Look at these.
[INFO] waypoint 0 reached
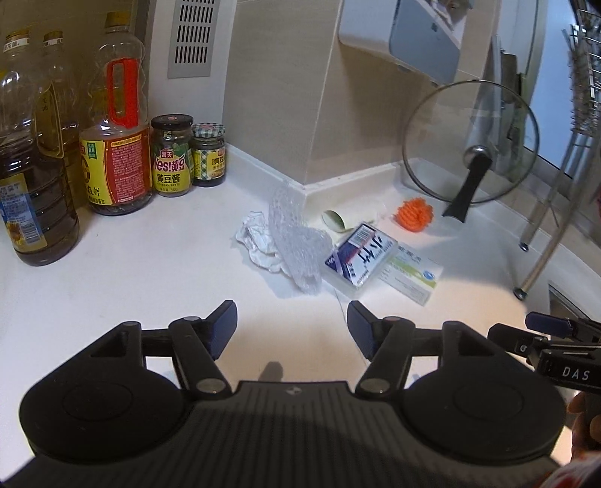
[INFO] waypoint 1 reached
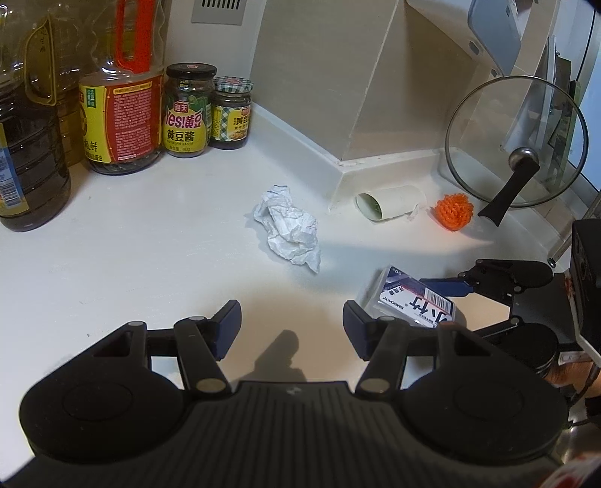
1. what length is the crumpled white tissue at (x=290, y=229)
0.085 m
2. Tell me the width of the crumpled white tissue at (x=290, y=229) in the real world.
0.050 m
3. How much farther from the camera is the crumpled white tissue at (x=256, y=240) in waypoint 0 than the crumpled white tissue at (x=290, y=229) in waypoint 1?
0.065 m
